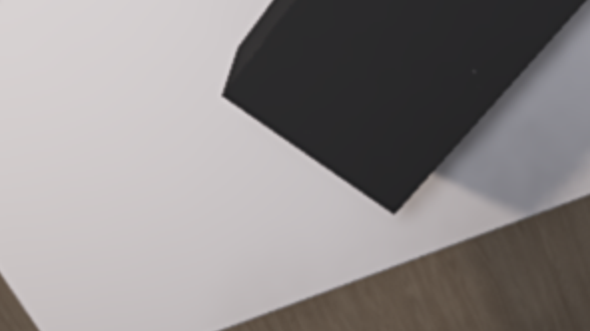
> Depth reading at point (162, 60)? Roughly is fine.
From the lens, point (162, 60) is about 0.41m away.
> From the camera, how far is point (210, 188)? Roughly is fine.
The distance between the camera and point (210, 188) comes out to 0.44m.
> What's the camera depth reading for point (78, 88)? Roughly is fine.
The photo places point (78, 88) at a depth of 0.42m.
> How far away does point (429, 282) sit from the point where this was shot? Roughly is fine.
Judging by eye, point (429, 282) is 1.52m from the camera.
> Point (198, 160) vs point (407, 106): is the first one nearer the camera?
no
